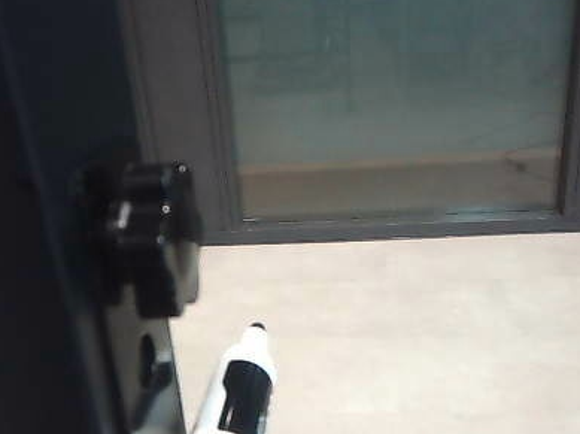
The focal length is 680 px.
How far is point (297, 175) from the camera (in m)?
2.150
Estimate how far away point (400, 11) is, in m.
1.900
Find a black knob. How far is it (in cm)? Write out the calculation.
Pixel: (152, 222)
Edges: (153, 164), (153, 316)
Span in the image = 316 − 164 = 152 px
Physical span ≈ 2.1 cm
Depth = focal length × physical span / span in the image = 680 × 2.1 / 152 = 9.4 cm
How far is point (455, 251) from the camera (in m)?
2.073
